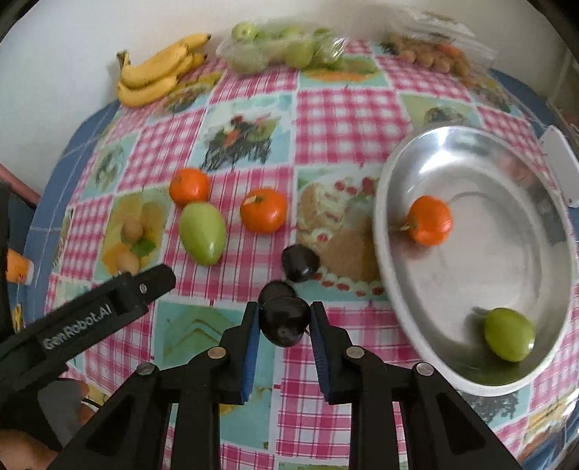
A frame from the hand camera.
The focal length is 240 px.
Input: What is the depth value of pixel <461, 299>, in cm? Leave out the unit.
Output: 13.9
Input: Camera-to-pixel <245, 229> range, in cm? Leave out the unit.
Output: 19.3
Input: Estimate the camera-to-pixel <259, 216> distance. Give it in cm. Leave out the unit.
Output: 16.5
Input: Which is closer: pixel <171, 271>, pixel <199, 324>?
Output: pixel <171, 271>
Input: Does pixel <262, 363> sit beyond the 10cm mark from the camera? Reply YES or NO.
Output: YES
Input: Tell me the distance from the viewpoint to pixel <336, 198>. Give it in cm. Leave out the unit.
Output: 18.8
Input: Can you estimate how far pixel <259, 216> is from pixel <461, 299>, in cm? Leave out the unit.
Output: 16.8
